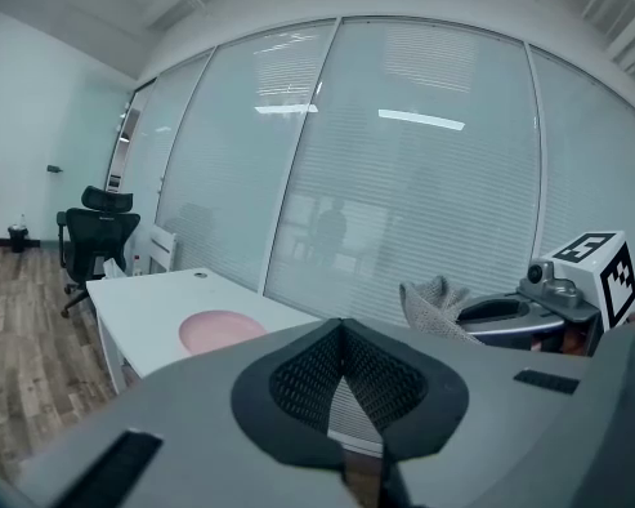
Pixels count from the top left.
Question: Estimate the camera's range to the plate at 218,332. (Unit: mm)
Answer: approximately 583 mm

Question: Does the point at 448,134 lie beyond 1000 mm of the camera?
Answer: nope

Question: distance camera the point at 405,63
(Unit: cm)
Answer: approximately 61.1 cm

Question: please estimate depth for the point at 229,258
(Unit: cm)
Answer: approximately 99.8 cm

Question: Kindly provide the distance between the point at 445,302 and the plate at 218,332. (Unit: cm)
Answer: approximately 64.3 cm

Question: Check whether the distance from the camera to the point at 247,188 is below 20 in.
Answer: nope

